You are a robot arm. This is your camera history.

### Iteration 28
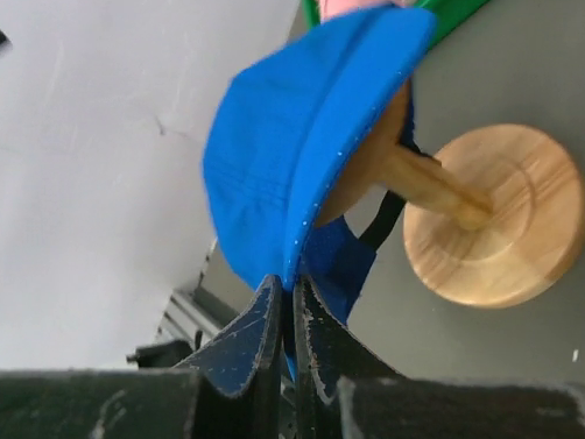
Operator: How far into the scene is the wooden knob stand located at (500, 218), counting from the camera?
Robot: 351 mm.
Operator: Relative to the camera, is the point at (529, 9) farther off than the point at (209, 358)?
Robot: Yep.

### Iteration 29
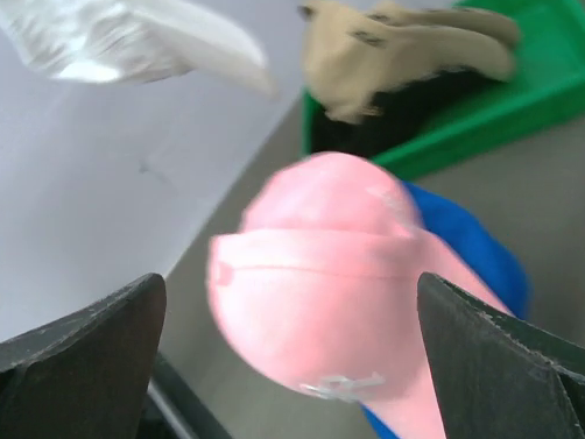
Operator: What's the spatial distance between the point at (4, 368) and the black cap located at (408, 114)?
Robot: 550 mm.
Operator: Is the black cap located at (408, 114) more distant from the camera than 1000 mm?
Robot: Nope.

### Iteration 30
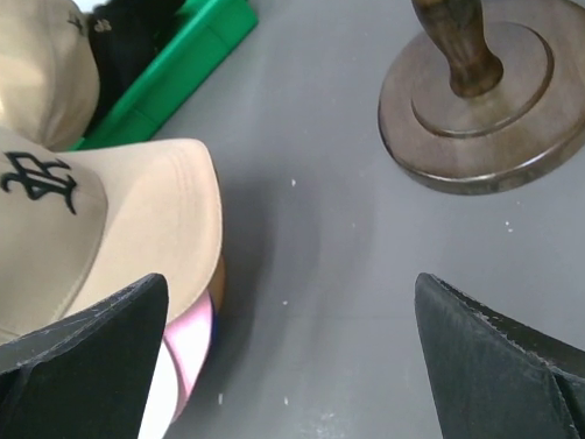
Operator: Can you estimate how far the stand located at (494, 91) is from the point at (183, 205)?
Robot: 215 mm.
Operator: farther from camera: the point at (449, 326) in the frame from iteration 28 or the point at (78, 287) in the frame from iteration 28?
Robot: The point at (78, 287) in the frame from iteration 28.
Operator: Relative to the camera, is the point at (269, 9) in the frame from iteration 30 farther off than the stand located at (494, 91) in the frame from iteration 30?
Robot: Yep.
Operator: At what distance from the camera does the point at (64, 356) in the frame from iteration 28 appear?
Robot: 743 mm.
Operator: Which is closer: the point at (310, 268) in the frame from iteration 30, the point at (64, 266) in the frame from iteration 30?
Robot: The point at (64, 266) in the frame from iteration 30.
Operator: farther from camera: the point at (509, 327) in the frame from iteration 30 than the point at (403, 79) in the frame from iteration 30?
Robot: Nope.
